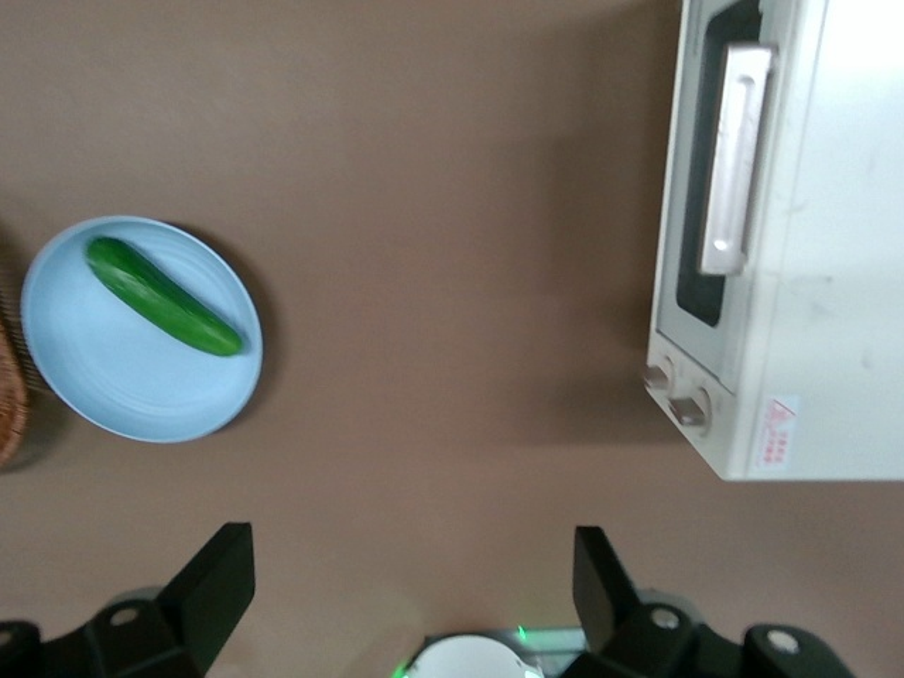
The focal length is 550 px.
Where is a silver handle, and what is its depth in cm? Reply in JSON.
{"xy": [749, 62], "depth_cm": 30.7}
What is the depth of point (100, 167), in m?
0.498
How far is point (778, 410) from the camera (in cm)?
34.9
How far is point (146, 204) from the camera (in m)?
0.508
